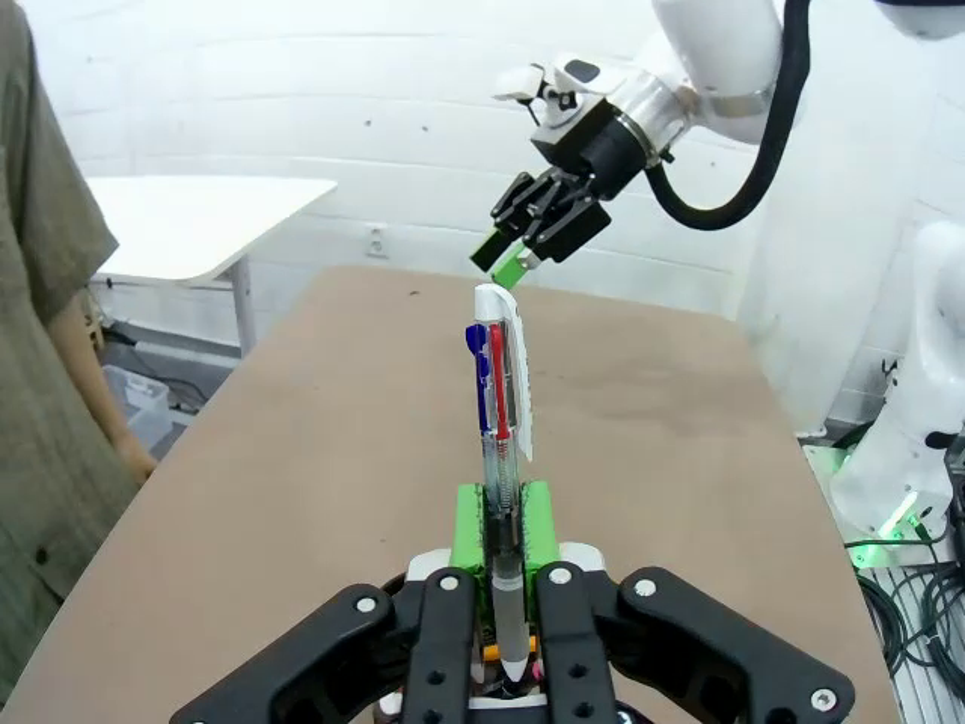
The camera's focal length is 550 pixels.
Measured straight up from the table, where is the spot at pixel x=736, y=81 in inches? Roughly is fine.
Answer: 13 inches
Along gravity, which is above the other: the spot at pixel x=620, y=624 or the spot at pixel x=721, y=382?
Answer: The spot at pixel x=620, y=624
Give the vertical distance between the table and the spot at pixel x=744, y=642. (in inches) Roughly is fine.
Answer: 9 inches
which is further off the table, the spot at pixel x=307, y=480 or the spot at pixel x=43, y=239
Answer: The spot at pixel x=43, y=239
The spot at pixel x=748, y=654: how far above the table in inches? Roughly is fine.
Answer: 9 inches
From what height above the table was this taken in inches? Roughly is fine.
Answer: 12 inches
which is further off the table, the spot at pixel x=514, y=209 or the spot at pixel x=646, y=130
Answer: The spot at pixel x=646, y=130
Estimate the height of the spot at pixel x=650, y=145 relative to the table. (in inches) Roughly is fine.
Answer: 10 inches
